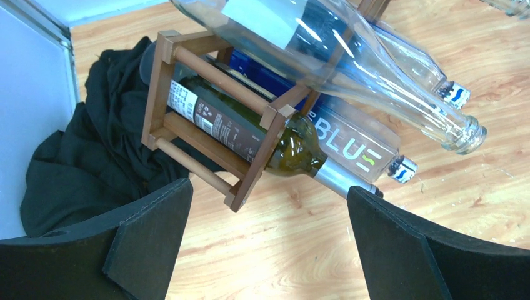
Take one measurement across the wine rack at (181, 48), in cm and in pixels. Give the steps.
Real size ≈ 12.9 cm
Edges: (153, 67), (272, 149)
Size in the image = √((272 - 153)² + (149 - 67)²) = 145 px
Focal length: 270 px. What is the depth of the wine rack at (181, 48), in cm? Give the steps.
Distance from the camera = focal length × real size / size in the image = 270 × 12.9 / 145 = 24.0 cm
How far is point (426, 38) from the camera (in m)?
0.473
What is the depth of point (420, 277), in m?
0.077
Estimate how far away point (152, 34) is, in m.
0.497
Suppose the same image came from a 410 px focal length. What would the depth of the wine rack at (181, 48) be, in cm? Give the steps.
Distance from the camera = focal length × real size / size in the image = 410 × 12.9 / 145 = 36.5 cm
